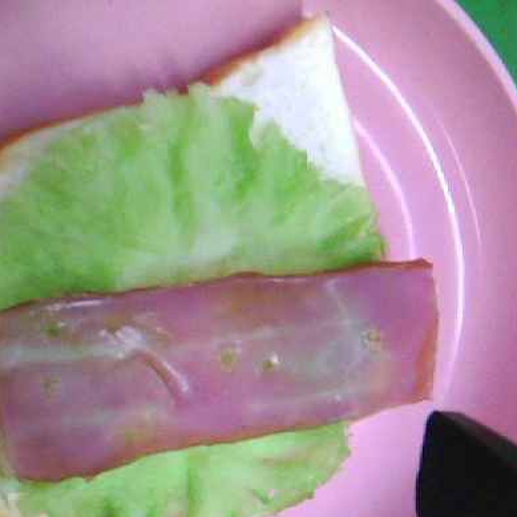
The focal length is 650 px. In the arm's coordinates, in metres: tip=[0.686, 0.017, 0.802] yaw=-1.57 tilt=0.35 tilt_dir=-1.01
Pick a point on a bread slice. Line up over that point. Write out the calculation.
Bread slice: pixel (290, 79)
Spot straight below the gripper: (117, 399)
Error right in the image ~ 0.050 m
Error up in the image ~ 0.076 m
Image right, in the arm's axes = (cos(yaw), sin(yaw)) = (cos(-1.57), sin(-1.57)) = (0.001, -1.000)
Image up, in the arm's axes = (-sin(yaw), cos(yaw)) = (1.000, 0.001)
Move = error right * image right + error up * image up = 0.050 * (0.001, -1.000) + 0.076 * (1.000, 0.001) = (0.076, -0.050) m
Goal = tip + move = (0.686, 0.017) + (0.076, -0.050) = (0.762, -0.033) m
Length of the move = sqrt(0.076**2 + (-0.050)**2) = 0.091 m
Lined up before moving (within 0.02 m)? 0.091 >= 0.02, so no
